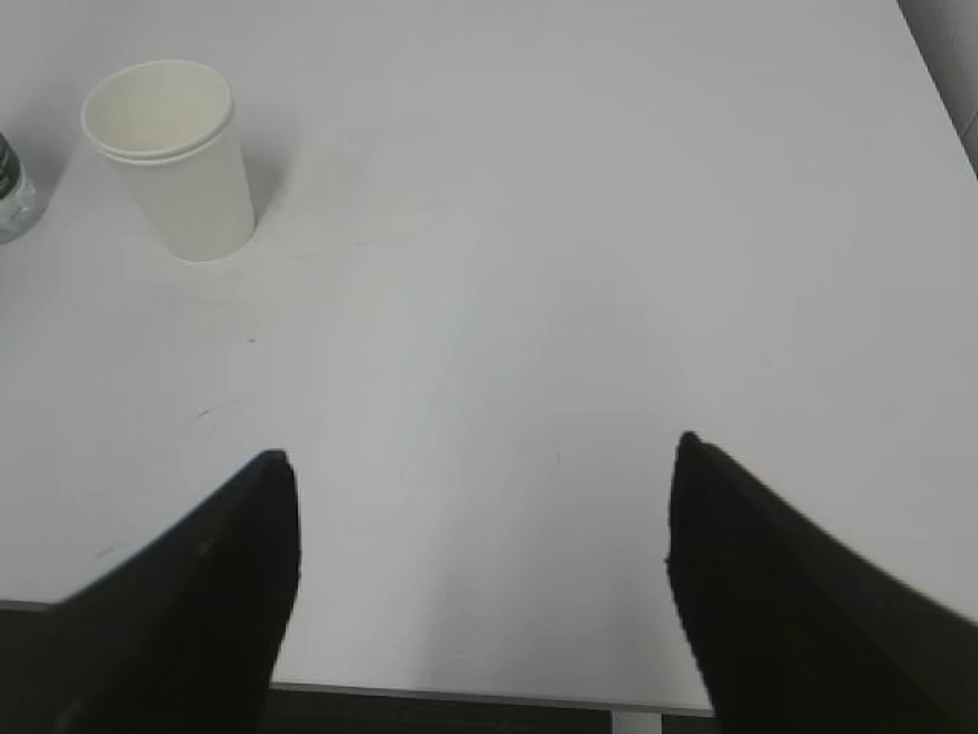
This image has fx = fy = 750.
width (the cup): 6.4 cm
true distance the bottle near (19, 194) to the cup near (158, 118): 10.1 cm
